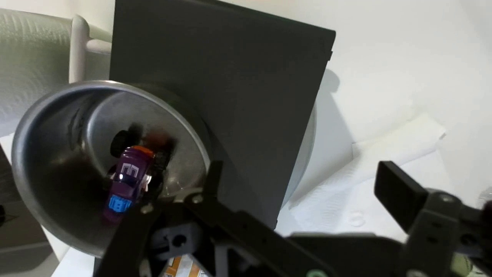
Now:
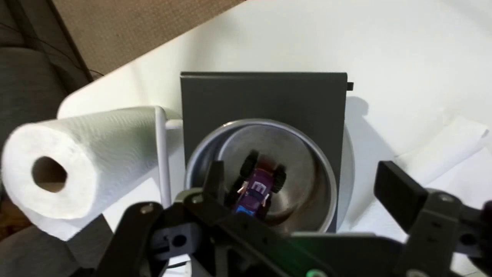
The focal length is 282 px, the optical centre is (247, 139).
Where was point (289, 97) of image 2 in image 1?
[259, 44]
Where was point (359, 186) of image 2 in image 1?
[309, 167]
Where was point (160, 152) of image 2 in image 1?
[72, 81]
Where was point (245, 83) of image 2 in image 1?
[206, 11]
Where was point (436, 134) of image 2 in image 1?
[397, 128]
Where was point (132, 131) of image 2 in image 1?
[38, 45]
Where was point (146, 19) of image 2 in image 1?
out of view
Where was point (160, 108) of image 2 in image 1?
[82, 20]
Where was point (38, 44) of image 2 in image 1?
out of view
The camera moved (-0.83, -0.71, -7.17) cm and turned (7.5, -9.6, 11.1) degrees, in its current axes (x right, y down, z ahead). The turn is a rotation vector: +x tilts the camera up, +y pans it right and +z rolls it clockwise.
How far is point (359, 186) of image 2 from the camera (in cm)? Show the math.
Match in image 1: (309, 167)
Lens distortion: small
Without the rotation = (309, 167) rotated by (-7.5, 9.6, -11.1) degrees = (371, 189)
Parallax in x = 371 - 359 = 12 px
Pixels from centre = 371 - 247 = 124 px
Depth = (focal length * move right - pixels from centre * move ahead) / parallax = (282 * (-0.83) - 124 * (-7.17)) / 12 = (-234.06 - (-889.08)) / 12 = 655.02 / 12 = 54.6 cm
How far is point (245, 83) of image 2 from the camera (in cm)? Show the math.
Match in image 1: (206, 11)
Lens distortion: small
Without the rotation = (206, 11) rotated by (-7.5, 9.6, -11.1) degrees = (235, 60)
Parallax in y = 60 - 83 = -23 px
Pixels from centre = 60 - 139 = -79 px
Depth = (focal length * move down - pixels from centre * move ahead) / parallax = (282 * (-0.71) - (-79) * (-7.17)) / (-23) = (-200.22 - 566.43) / (-23) = -766.65 / (-23) = 33.3 cm
